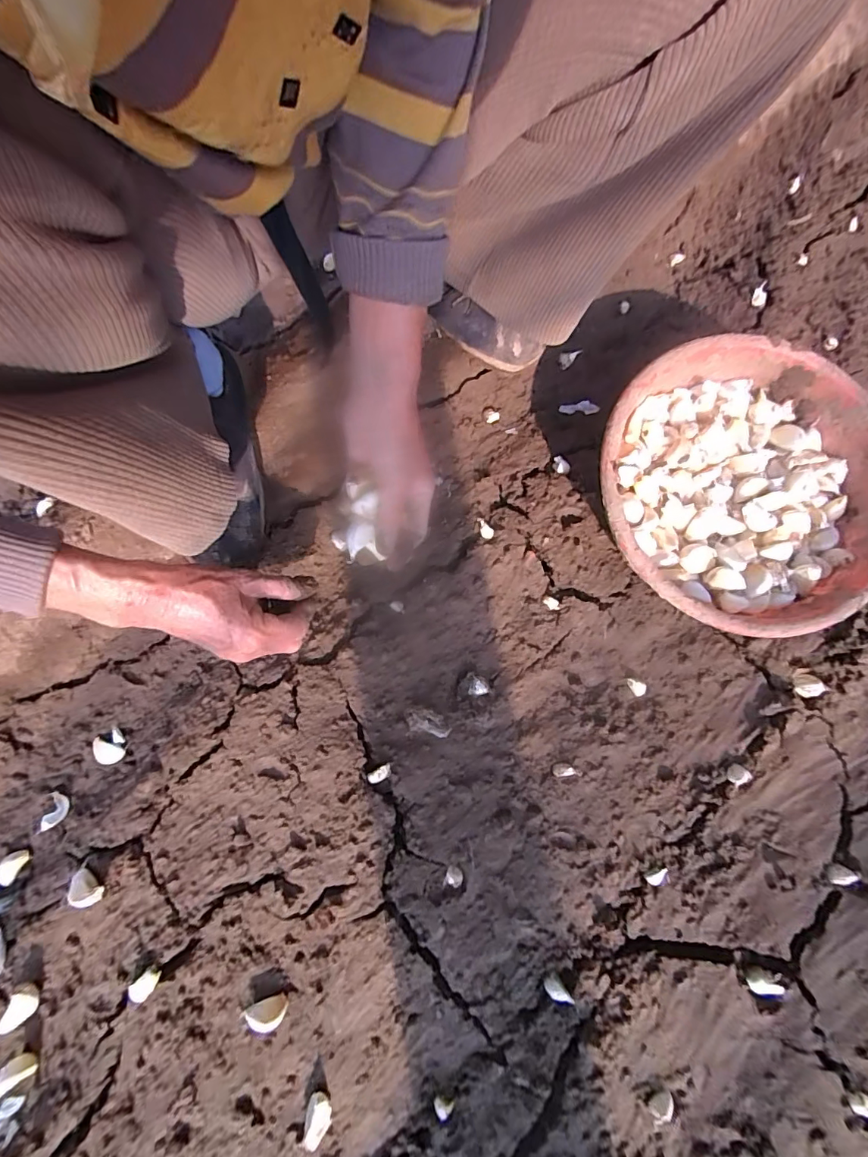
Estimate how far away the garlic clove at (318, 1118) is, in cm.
37.6
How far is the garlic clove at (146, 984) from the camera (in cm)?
39.4
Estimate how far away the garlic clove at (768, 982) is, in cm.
39.3
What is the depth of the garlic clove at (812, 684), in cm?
46.0
